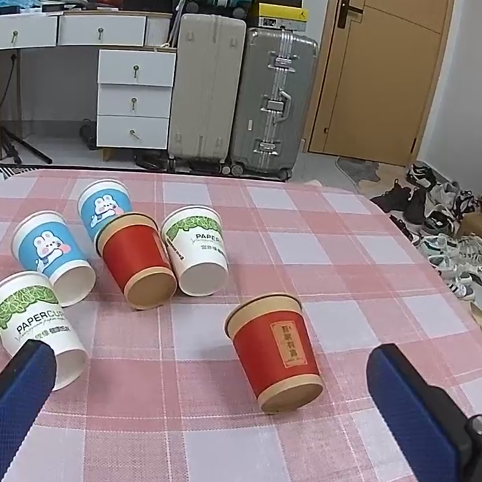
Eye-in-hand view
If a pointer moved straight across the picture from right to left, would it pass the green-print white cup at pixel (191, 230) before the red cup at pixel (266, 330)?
no
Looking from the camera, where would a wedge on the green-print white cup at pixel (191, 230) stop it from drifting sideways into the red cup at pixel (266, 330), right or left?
right
